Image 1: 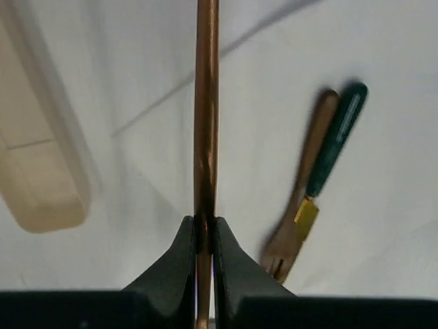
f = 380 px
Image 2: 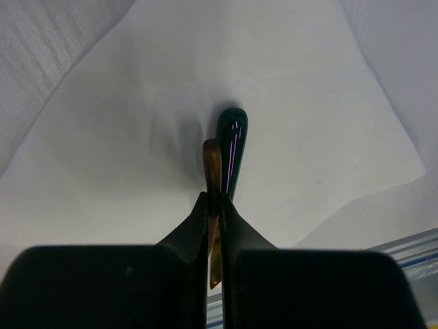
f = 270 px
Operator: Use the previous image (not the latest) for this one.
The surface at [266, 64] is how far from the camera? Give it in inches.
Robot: 8.9 inches.
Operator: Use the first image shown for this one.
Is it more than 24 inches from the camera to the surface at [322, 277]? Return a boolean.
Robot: False
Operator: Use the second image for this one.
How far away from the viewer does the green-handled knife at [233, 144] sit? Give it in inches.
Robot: 5.2 inches.
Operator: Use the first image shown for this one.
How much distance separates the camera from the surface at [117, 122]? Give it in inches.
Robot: 9.3 inches.
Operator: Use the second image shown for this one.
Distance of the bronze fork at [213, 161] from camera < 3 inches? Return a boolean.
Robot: False
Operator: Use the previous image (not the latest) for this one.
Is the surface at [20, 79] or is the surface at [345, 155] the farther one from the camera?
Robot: The surface at [345, 155].
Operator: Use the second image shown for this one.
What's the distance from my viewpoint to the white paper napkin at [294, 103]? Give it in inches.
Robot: 5.3 inches.
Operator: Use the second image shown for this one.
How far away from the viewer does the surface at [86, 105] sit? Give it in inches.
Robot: 4.4 inches.
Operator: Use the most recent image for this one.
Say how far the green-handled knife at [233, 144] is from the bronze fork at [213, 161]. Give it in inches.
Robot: 0.6 inches.
